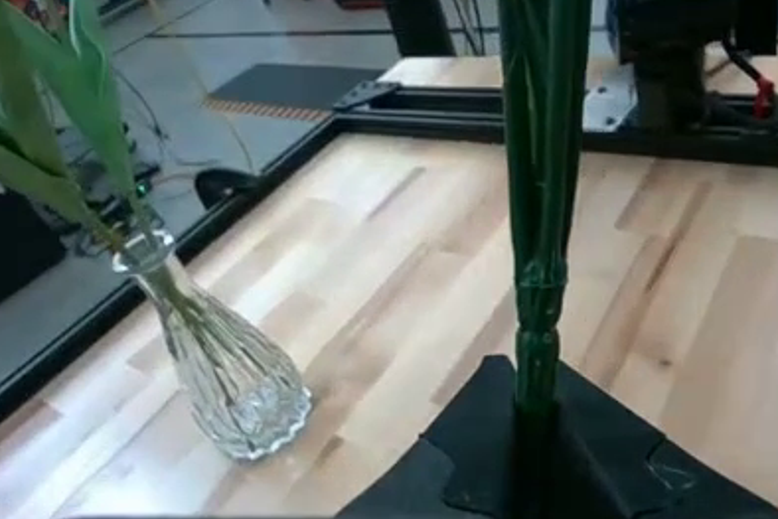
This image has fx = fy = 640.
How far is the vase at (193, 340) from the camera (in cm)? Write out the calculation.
True size ≈ 14.8 cm
Endpoints: (114, 259), (289, 439)
Size in pixels = √((289 - 114)² + (439 - 259)²) = 251 px
Distance = focal length × true size / size in pixels = 640 × 14.8 / 251 = 37.7 cm
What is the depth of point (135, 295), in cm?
56.1
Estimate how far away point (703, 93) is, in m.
0.511
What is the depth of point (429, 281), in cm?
48.6
